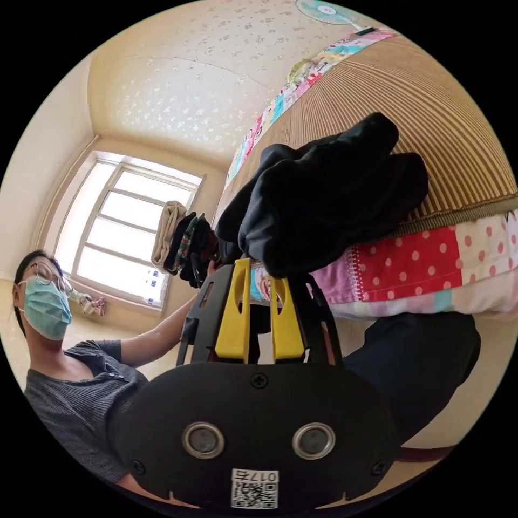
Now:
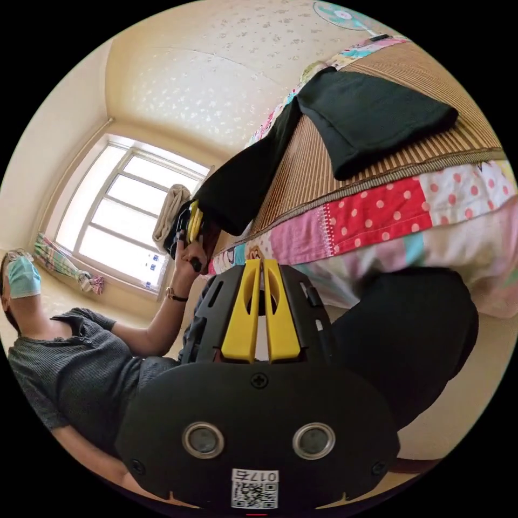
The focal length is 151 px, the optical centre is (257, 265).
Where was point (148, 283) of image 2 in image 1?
[150, 300]
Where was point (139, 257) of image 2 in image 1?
[138, 274]
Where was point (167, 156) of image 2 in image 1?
[157, 169]
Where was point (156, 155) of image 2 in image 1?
[146, 168]
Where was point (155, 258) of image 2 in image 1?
[155, 274]
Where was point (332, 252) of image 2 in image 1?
[360, 298]
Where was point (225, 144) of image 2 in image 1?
[215, 151]
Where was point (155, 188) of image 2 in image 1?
[147, 202]
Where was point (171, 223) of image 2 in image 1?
[169, 243]
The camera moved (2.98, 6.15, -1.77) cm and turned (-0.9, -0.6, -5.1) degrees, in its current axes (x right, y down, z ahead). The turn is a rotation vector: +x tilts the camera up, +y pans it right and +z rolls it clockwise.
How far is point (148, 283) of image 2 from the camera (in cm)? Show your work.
In image 1: (150, 300)
Lens distortion: too large to triangulate
Estimated depth ~ 167.3 cm
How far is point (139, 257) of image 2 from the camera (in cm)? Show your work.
In image 1: (138, 274)
Lens distortion: too large to triangulate
Estimated depth ~ 165.0 cm
